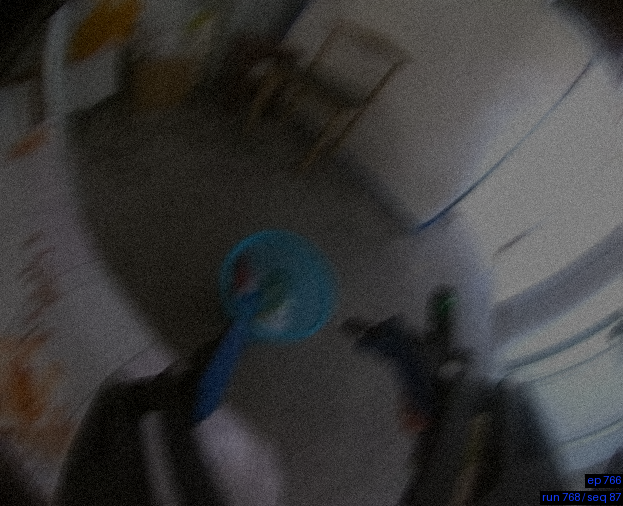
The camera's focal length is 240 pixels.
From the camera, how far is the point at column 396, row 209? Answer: 1315 mm.
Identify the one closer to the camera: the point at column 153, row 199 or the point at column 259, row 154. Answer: The point at column 153, row 199.
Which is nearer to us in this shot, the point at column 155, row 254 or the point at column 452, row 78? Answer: The point at column 155, row 254.
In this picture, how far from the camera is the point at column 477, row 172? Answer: 943 mm.
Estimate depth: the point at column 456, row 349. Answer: 227 mm.
